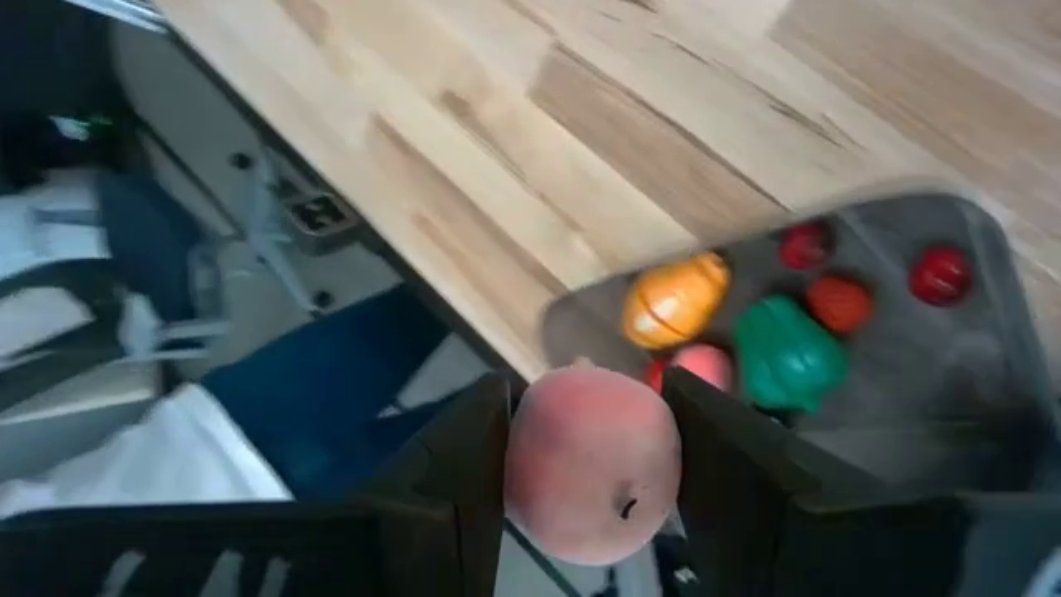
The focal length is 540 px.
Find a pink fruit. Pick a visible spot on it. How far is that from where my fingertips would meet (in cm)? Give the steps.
Where the fingertips would meet: pixel (592, 390), depth: about 10.9 cm
Pink fruit: pixel (594, 445), depth: about 8.5 cm
Ahead = object depth - fingertip depth = 8.5 - 10.9 = -2.4 cm
Right of the fingertips: about -0.2 cm
Down from the fingertips: about 0.5 cm
Distance = sqrt(ahead^2 + right^2 + down^2) = sqrt((-2.4)^2 + (-0.2)^2 + 0.5^2) = 2.5 cm
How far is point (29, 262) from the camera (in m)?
1.66
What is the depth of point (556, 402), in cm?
9.1
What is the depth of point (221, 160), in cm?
216.1
